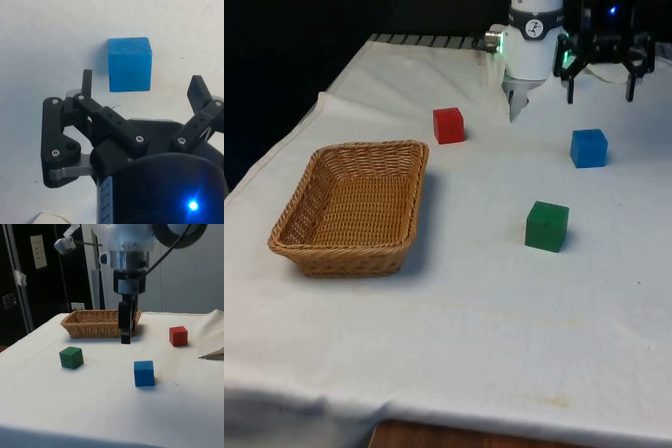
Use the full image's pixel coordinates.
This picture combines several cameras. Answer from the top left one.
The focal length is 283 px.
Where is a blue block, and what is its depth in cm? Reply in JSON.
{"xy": [129, 64], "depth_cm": 32.3}
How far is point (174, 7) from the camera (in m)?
0.33
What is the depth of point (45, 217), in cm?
57.3
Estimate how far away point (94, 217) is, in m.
0.57
